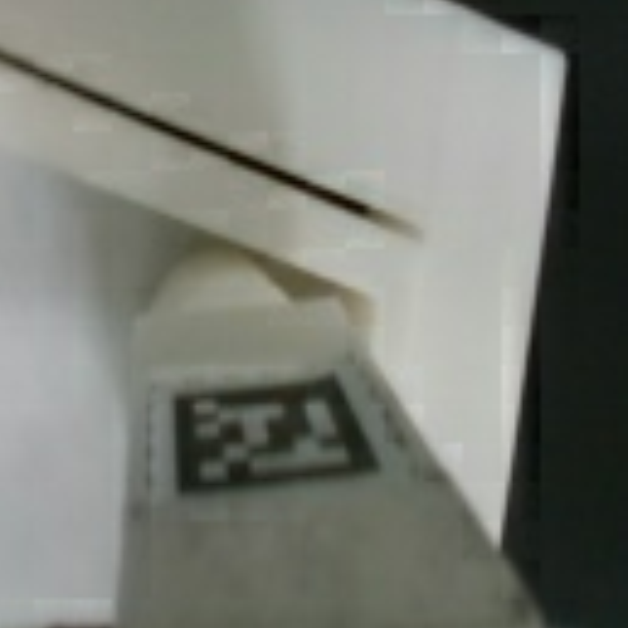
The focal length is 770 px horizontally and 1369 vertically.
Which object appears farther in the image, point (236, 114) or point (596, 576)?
point (596, 576)

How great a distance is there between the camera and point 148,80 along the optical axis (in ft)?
0.38

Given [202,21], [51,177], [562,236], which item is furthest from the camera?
[562,236]

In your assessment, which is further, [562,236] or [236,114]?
[562,236]

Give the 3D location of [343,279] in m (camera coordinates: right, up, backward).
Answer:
(0.005, 0.003, -0.123)

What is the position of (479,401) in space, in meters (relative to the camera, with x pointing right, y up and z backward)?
(0.027, -0.008, -0.130)

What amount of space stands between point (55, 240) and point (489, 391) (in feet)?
0.26

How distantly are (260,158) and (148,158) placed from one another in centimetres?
1.8

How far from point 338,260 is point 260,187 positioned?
0.01 metres

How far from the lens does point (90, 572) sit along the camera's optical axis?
0.14 meters

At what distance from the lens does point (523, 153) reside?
128mm

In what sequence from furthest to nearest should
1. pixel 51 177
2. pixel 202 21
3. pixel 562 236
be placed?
pixel 562 236, pixel 51 177, pixel 202 21

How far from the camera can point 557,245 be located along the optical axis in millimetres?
163

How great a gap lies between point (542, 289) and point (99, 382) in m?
0.09

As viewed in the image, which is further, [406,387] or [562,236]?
[562,236]

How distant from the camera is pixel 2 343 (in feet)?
0.45

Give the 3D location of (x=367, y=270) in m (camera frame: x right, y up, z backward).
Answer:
(0.008, 0.004, -0.124)

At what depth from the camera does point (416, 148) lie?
0.408 feet

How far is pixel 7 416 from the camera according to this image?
0.14 metres

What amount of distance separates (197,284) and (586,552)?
0.09 m

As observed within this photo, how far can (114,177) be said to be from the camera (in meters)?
0.11

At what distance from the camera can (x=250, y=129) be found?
0.12 meters

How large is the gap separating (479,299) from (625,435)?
5.9 centimetres
